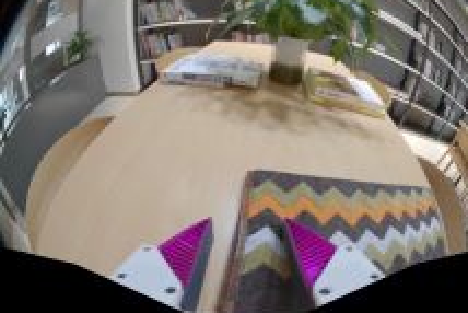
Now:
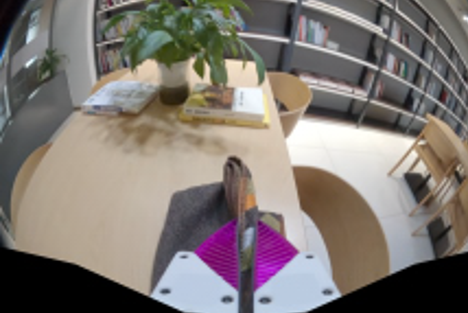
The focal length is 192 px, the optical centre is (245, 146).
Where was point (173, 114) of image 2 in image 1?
[298, 94]
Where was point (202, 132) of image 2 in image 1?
[338, 115]
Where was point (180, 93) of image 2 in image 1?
[296, 73]
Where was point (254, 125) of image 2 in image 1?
[374, 115]
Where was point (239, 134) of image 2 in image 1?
[369, 121]
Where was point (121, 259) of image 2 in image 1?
hidden
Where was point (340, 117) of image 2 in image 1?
hidden
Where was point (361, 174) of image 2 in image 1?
hidden
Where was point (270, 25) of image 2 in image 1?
hidden
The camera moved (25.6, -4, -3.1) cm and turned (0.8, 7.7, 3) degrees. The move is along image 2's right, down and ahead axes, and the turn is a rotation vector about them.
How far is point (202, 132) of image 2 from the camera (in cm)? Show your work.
Match in image 1: (338, 115)
Lens distortion: too large to triangulate
Depth ≈ 45.0 cm
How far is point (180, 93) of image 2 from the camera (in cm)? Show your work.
Match in image 1: (296, 73)
Lens distortion: too large to triangulate
Depth ≈ 52.1 cm
